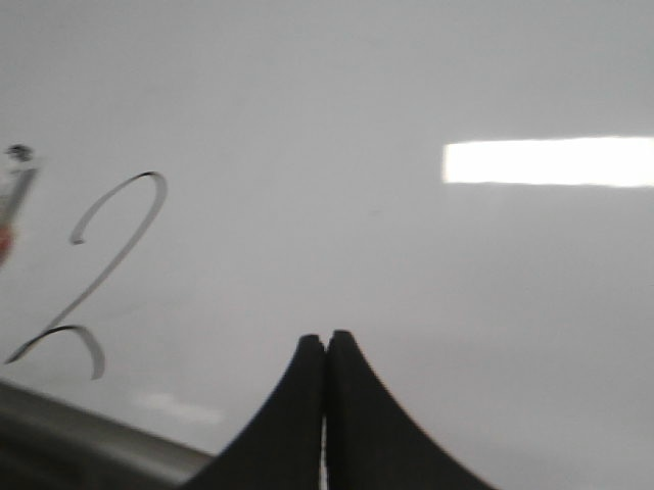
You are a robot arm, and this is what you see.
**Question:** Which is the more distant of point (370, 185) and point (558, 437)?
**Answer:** Point (370, 185)

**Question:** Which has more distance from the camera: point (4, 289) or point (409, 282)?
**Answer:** Point (4, 289)

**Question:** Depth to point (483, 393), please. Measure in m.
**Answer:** 0.247 m

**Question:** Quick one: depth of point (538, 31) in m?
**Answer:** 0.309 m

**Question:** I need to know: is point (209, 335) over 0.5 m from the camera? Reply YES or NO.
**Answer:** NO

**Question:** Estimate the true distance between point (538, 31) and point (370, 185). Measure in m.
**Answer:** 0.139 m

